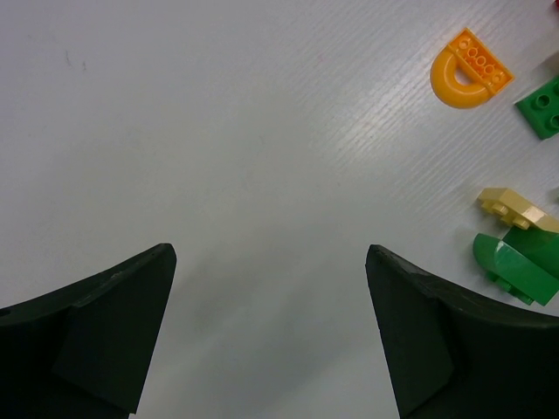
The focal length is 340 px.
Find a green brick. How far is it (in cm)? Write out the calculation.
Pixel: (507, 266)
Edge pixels: (500, 287), (522, 255)
Apparent span = sqrt((522 - 500)^2 + (287 - 255)^2) = 39 px
Physical span: about 2.5 cm
Distance from the camera = focal length * physical span / apparent span = 340 * 2.5 / 39 = 21.8 cm
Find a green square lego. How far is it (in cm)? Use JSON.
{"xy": [538, 106], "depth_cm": 22.2}
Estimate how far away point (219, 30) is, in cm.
26.0
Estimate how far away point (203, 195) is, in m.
0.272
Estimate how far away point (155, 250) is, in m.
0.136
